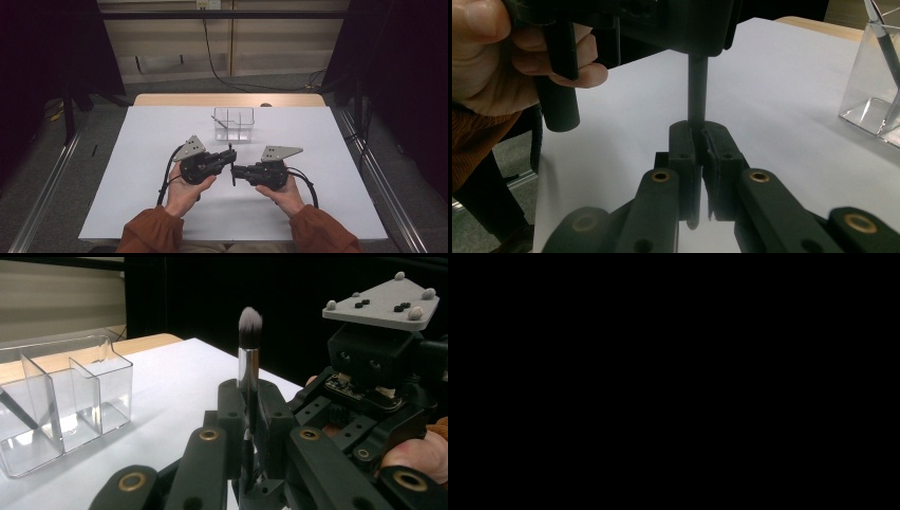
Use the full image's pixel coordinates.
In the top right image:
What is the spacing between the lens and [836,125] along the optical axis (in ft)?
0.791

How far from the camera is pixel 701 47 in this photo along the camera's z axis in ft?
0.241

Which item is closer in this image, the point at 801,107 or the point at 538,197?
the point at 538,197

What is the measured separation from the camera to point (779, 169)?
0.213 metres

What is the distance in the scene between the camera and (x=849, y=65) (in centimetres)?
31.6

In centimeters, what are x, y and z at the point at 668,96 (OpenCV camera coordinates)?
(-1.0, -4.5, 34.8)

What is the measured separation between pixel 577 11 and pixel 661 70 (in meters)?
0.343

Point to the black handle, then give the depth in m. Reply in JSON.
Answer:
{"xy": [696, 90], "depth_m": 0.083}

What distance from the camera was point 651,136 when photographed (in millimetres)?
285

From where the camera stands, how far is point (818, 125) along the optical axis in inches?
9.64

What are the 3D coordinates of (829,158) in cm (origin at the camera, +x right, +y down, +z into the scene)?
(14.3, 3.0, 21.2)

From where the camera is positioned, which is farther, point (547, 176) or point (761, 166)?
point (547, 176)

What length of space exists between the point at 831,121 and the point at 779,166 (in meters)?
0.088

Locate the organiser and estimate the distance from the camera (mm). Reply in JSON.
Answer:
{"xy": [874, 79], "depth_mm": 199}

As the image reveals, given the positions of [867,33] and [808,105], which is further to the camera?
[808,105]

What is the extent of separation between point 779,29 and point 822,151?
1.084 ft

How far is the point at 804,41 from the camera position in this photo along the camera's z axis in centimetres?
40.0

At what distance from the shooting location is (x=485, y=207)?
391 millimetres

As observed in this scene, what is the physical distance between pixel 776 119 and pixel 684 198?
225mm
